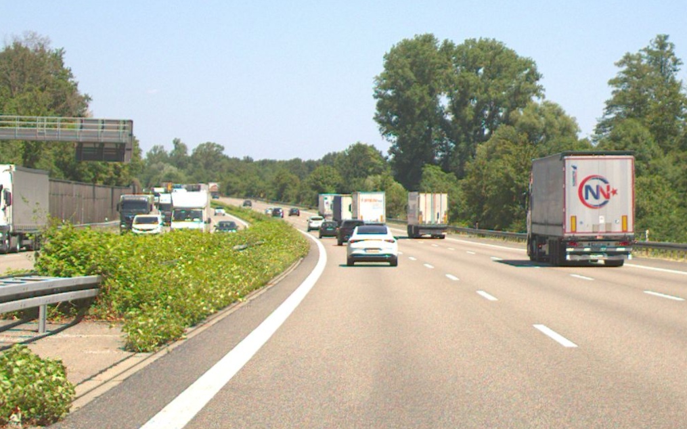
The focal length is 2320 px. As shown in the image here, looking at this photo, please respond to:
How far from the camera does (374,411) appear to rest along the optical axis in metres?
18.8

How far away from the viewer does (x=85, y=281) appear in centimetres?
3018

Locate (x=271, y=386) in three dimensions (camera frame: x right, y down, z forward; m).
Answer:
(-0.66, 1.58, 21.57)

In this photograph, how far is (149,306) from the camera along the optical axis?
111ft

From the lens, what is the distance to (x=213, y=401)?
19.6 meters

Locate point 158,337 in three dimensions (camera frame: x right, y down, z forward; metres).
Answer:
(-2.17, 1.43, 27.35)

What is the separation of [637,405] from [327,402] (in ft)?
8.55

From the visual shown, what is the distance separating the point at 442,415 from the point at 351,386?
10.4ft

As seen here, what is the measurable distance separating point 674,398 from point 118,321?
1424 cm

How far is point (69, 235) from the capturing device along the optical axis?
3387 cm

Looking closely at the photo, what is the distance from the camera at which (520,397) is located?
19973 millimetres

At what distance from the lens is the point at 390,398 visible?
1990cm

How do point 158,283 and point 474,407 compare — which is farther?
point 158,283

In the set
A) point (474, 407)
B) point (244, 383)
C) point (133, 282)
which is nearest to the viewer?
point (474, 407)

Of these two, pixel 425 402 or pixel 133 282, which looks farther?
pixel 133 282

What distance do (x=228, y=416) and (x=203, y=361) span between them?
7.11m

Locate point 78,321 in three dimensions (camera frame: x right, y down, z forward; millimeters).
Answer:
(-3741, 1500, 32823)

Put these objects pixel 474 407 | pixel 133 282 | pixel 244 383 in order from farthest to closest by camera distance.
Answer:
pixel 133 282 > pixel 244 383 > pixel 474 407

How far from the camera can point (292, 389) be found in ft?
68.1

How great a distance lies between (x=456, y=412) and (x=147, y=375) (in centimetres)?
528

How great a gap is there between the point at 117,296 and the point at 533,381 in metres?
12.7

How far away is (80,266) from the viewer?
109 ft

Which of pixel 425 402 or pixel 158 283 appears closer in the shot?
pixel 425 402
